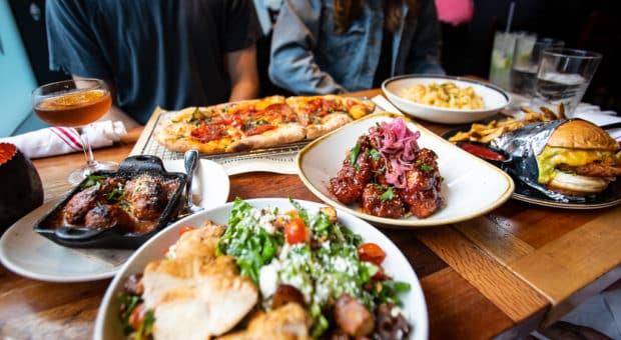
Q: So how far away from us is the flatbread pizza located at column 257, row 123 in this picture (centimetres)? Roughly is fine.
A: It's 62 cm away.
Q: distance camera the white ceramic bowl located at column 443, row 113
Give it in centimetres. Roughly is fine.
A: 58 cm.
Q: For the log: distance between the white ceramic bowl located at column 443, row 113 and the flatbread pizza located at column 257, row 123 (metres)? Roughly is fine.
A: Estimated: 0.28 m.
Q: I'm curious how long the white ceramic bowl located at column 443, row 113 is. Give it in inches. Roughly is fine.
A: 8 in or so.
